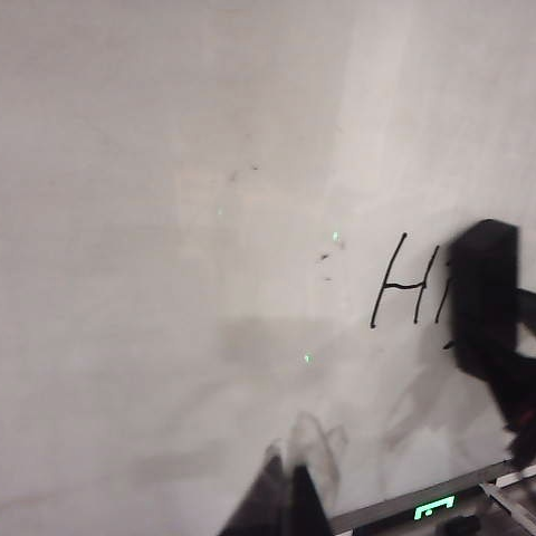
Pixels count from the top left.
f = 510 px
The side-to-side move that centers the gripper on the whiteboard near (166, 223) is 77 millimetres left.
The separation between the fingertips and the black lettering near (403, 283) measures 271 millimetres.
In this image, the black eraser near (482, 296) sits on the gripper's right.
The forward distance from the fingertips along the approach axis to the whiteboard near (166, 223) is 172 millimetres.
